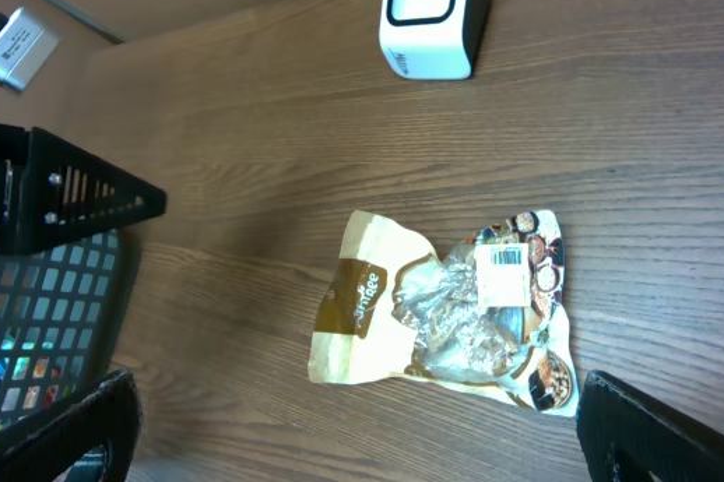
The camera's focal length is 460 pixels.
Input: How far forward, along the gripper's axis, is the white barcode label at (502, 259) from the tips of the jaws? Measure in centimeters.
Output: 24.7
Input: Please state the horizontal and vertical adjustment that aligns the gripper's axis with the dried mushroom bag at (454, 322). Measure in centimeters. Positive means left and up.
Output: [-7.9, -15.2]
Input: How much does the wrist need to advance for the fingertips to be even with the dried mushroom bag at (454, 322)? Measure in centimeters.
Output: 23.4
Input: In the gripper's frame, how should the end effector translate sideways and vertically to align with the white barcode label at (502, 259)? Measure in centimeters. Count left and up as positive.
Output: [-11.5, -10.1]
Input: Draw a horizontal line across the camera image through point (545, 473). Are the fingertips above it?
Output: yes
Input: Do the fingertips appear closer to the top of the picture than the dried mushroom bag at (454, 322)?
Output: no
